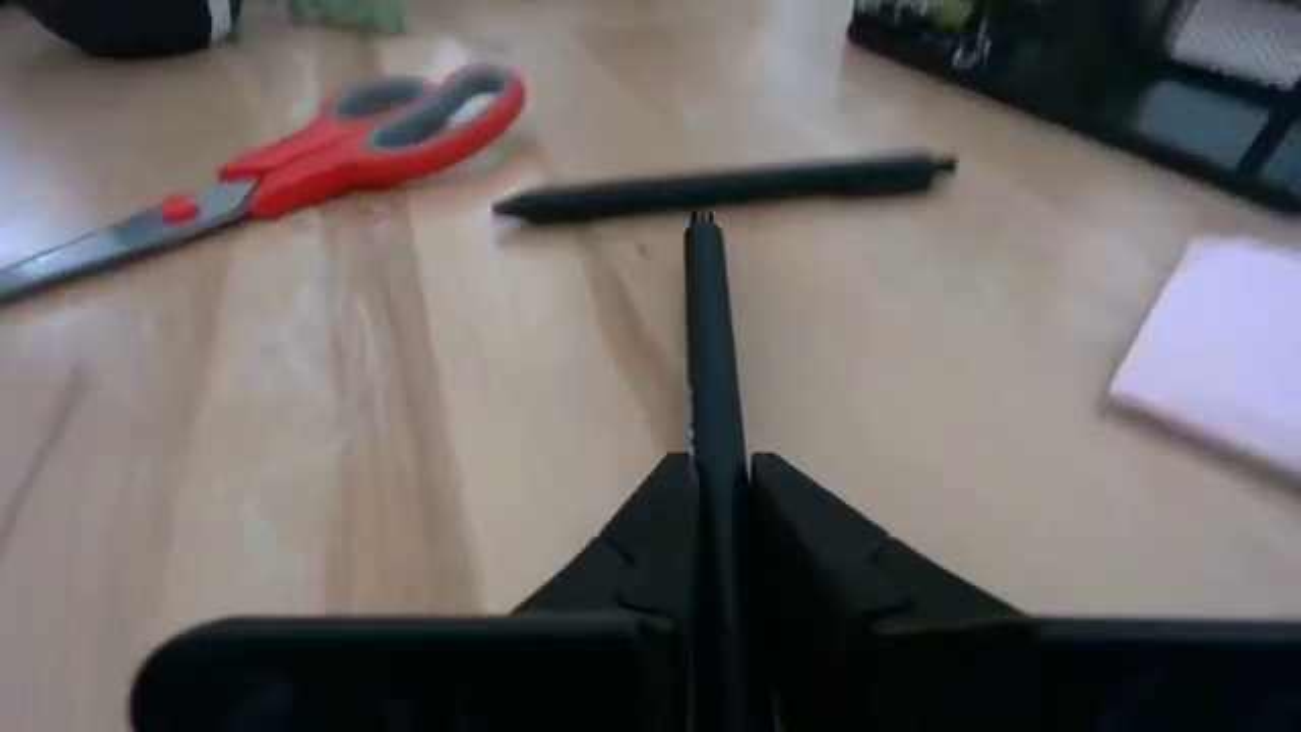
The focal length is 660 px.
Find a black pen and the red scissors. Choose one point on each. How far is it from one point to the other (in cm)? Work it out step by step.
Black pen: pixel (901, 173), depth ~ 19.9 cm
Red scissors: pixel (381, 139), depth ~ 20.3 cm
Offset across the image ~ 16.0 cm
Depth offset = 20.3 - 19.9 = 0.4 cm
Straight-line distance = sqrt(offset across the image**2 + depth offset**2) = sqrt(16.0**2 + 0.4**2) = 16.0 cm
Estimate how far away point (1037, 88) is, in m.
0.256
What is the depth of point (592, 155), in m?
0.218
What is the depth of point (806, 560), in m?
0.073
